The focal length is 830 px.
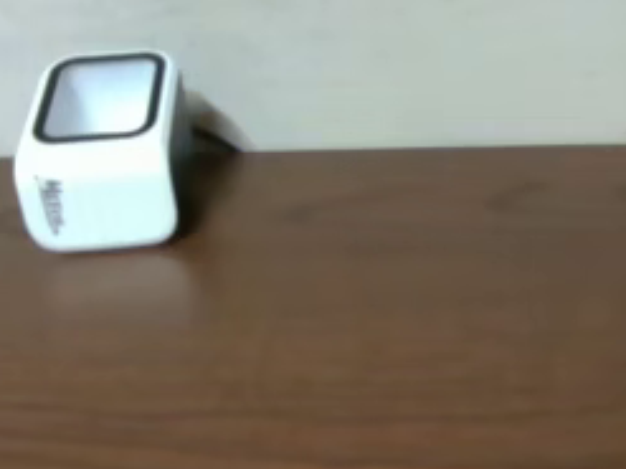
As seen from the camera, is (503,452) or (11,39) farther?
(11,39)

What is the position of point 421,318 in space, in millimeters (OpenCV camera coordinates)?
(57, 43, 420)

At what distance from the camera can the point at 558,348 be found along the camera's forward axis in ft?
1.244

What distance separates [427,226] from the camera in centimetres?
50.7

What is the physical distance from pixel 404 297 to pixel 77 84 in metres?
0.256

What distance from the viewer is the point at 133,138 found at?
1.662ft

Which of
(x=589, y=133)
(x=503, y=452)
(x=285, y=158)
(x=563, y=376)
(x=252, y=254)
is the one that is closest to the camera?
(x=503, y=452)

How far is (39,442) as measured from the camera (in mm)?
377

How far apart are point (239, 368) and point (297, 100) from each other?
271 millimetres

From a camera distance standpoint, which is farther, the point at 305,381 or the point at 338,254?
the point at 338,254

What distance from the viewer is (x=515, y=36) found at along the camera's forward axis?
566 millimetres

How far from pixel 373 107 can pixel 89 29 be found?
0.672 ft

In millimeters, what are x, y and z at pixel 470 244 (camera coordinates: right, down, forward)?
(94, 6, 481)

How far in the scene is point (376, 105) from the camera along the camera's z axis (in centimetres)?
61.1

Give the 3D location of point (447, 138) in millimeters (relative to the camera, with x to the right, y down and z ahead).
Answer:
(101, -72, 611)

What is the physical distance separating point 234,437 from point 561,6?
36.9 centimetres

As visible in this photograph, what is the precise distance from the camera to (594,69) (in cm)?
56.5

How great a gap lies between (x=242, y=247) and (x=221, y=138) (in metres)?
0.158

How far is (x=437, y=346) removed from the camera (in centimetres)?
39.6

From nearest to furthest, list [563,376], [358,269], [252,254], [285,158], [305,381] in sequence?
[563,376] → [305,381] → [358,269] → [252,254] → [285,158]

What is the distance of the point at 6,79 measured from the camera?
65.8 cm

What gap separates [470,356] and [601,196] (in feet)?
0.623
